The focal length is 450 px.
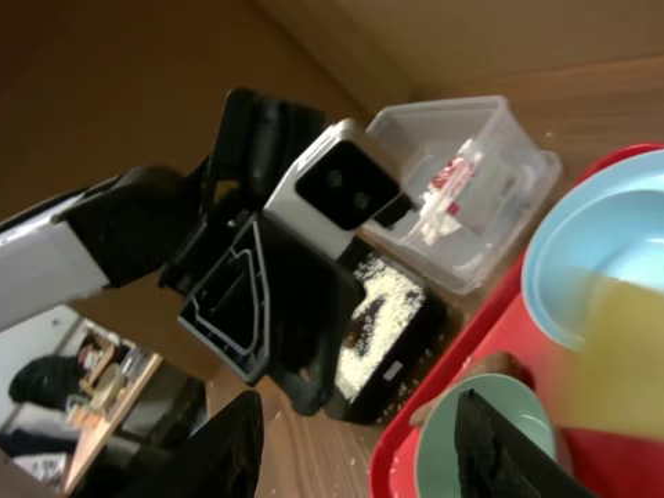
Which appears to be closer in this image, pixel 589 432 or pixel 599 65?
pixel 589 432

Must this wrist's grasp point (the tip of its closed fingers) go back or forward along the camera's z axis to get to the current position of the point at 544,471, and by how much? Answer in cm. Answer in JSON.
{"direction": "back", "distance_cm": 3.5}

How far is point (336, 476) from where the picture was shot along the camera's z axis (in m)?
0.50

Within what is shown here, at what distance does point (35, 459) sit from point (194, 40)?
2262mm

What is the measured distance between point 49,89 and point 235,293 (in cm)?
78.1

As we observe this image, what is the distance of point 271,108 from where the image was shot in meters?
0.26

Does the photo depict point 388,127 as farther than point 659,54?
Yes

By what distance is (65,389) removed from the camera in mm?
2363

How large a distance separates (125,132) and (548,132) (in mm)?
714

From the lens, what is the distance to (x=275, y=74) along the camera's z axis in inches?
35.52

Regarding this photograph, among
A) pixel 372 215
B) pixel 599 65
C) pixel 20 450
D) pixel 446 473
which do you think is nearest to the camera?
pixel 372 215

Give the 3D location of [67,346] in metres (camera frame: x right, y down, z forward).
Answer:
(-1.504, 0.556, 2.638)

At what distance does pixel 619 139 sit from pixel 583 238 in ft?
0.44

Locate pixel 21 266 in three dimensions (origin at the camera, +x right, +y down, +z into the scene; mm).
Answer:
(-175, 10, 262)

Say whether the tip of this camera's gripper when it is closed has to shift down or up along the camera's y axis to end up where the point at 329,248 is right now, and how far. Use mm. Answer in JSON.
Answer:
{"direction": "up", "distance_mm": 35}

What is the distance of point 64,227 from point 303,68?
759 millimetres

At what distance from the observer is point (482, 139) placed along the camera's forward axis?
432mm

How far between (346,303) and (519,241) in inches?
12.28

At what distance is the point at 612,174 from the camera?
1.262 ft

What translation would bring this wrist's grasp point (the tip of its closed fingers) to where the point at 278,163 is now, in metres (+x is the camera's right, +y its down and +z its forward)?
(-0.035, -0.082, 0.159)

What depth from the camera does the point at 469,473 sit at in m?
0.08

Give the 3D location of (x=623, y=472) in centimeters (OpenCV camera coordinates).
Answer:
(18.7, 14.4, 27.5)

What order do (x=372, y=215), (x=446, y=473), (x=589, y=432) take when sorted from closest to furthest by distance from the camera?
(x=372, y=215)
(x=589, y=432)
(x=446, y=473)

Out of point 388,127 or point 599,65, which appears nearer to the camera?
point 599,65

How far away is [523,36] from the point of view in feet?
1.85

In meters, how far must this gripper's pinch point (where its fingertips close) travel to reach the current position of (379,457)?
0.39

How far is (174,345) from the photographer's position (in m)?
0.96
